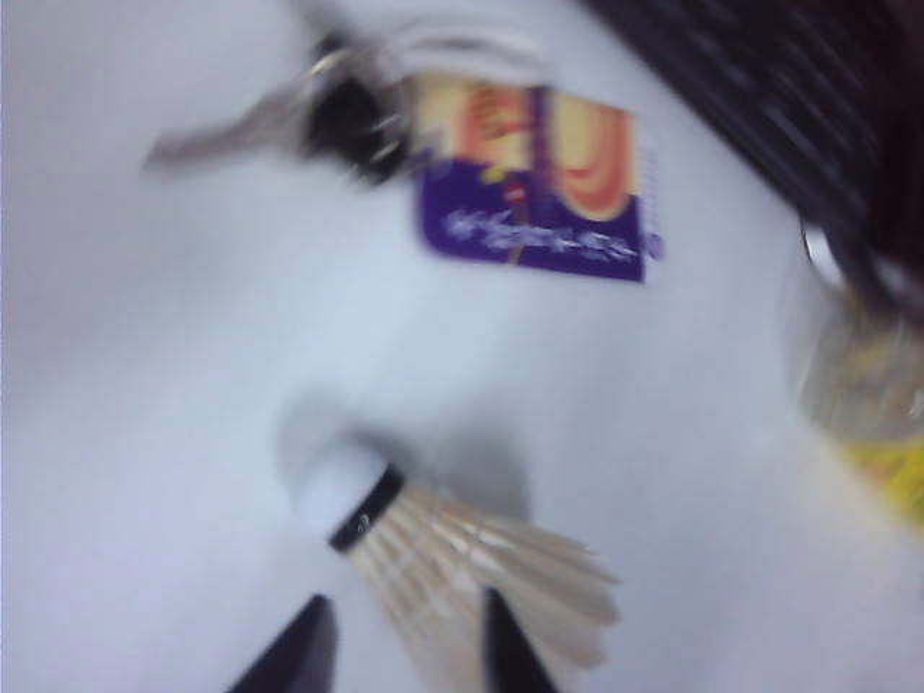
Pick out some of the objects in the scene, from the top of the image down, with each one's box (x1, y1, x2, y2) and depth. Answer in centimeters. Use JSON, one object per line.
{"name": "black keyboard", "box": [588, 0, 898, 238], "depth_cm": 28.3}
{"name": "purple and orange card", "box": [414, 74, 664, 283], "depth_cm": 23.0}
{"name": "white feather shuttlecock", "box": [295, 437, 618, 693], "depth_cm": 15.7}

